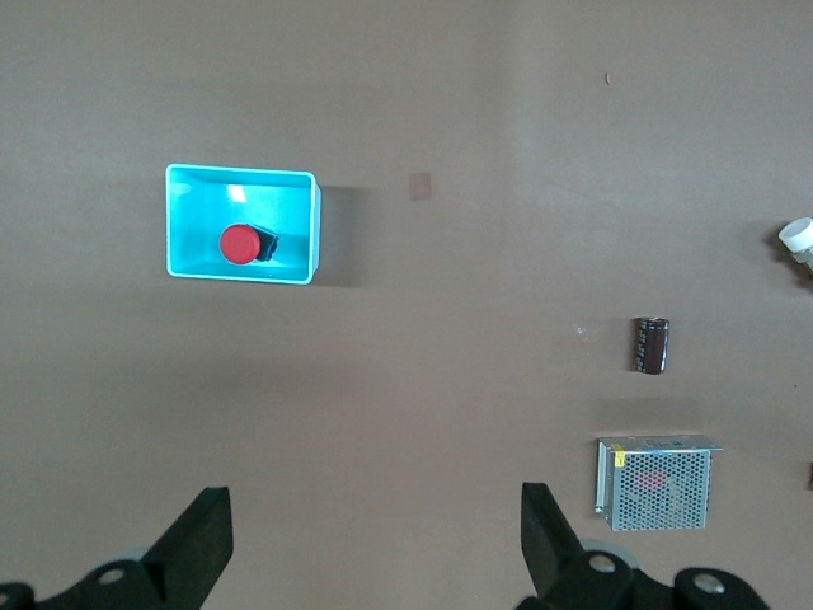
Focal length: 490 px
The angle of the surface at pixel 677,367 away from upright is 90 deg.
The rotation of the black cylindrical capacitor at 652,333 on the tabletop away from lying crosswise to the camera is 88 deg.
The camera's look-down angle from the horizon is 82 deg.
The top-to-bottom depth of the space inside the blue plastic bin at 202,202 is 6.8 centimetres.
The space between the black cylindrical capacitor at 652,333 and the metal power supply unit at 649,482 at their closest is 8.0 centimetres.
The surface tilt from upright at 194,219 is 7 deg.
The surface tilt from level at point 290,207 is 1 deg.
